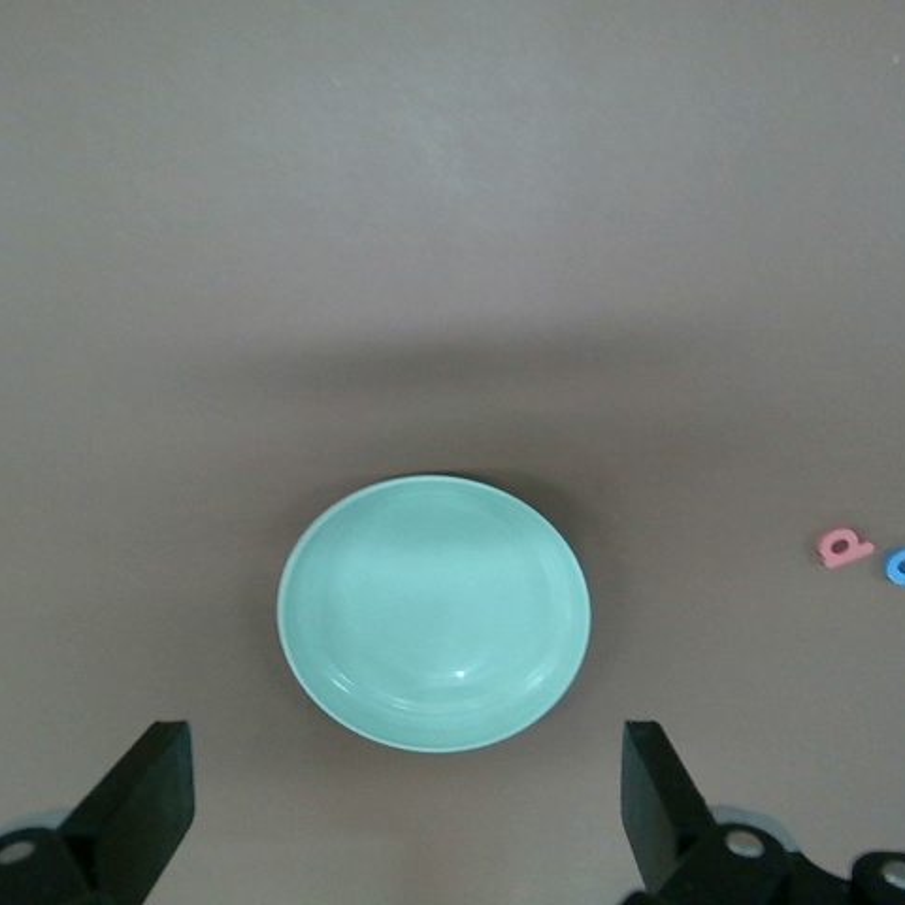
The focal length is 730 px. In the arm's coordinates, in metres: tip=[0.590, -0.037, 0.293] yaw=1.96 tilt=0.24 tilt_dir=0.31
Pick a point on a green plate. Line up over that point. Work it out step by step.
Green plate: pixel (432, 611)
Spot straight below the gripper: (445, 403)
Offset right in the picture: about -0.012 m
Offset up in the picture: about -0.141 m
Picture right, in the arm's axes = (cos(yaw), sin(yaw)) = (cos(1.96), sin(1.96)) = (-0.379, 0.925)
Picture up, in the arm's axes = (-sin(yaw), cos(yaw)) = (-0.925, -0.379)
Move = offset right * picture right + offset up * picture up = -0.012 * (-0.379, 0.925) + (-0.141) * (-0.925, -0.379) = (0.135, 0.042) m
Goal = tip + move = (0.590, -0.037) + (0.135, 0.042) = (0.725, 0.005) m
Length of the move = sqrt(0.135^2 + 0.042^2) = 0.141 m
Lined up before moving (within 0.02 m)? 0.141 >= 0.02, so no
